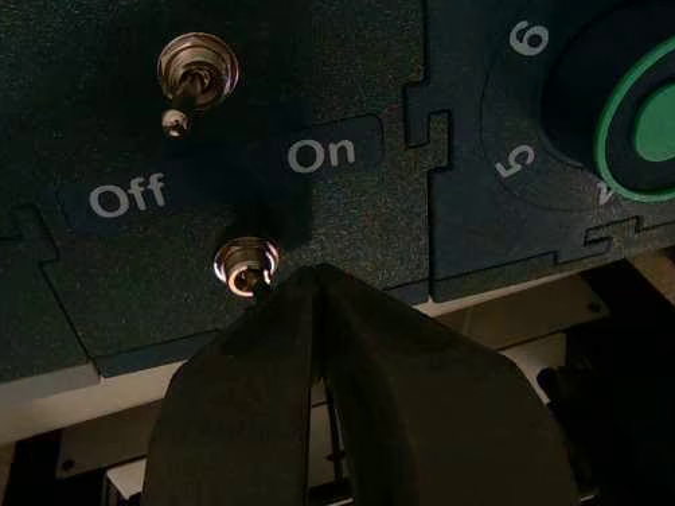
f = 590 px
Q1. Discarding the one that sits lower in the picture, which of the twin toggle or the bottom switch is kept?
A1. The twin toggle

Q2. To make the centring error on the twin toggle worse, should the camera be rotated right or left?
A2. Right

